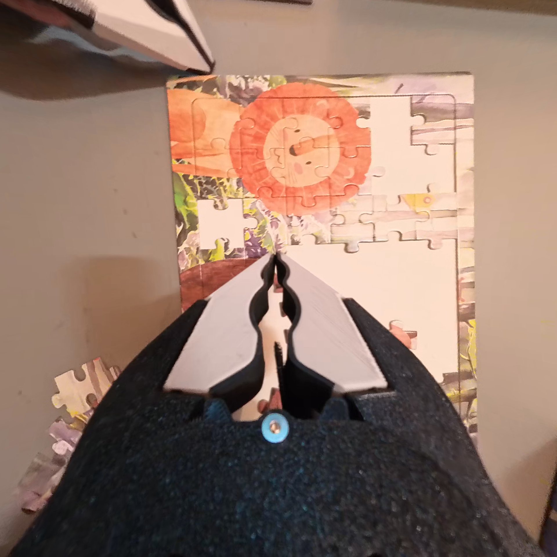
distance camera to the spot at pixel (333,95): 7 inches
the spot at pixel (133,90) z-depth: 6 inches
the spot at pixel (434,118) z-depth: 7 inches
